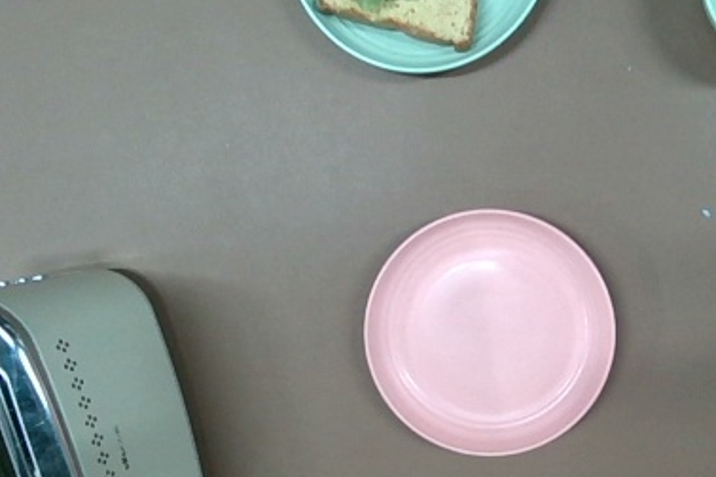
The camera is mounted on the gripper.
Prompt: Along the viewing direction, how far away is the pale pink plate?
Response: Approx. 60.2 centimeters

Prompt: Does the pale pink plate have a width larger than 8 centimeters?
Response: Yes

